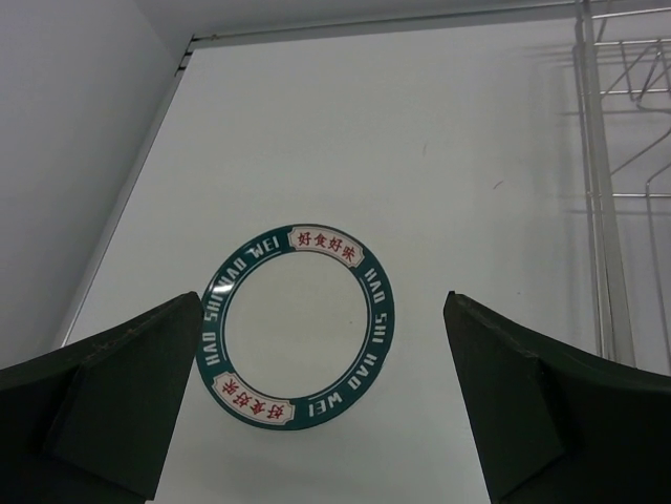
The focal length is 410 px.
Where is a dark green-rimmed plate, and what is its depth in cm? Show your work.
Position in the image: (296, 327)
Endpoints: (284, 430), (309, 224)
Size in the image = √((309 - 284)² + (430 - 224)²) = 208 px
Physical size ≈ 17.9 cm
Depth = focal length · physical size / size in the image = 410 · 17.9 / 208 = 35.3 cm
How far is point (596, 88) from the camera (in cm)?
39.9
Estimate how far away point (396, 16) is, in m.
0.531
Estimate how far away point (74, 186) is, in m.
0.533
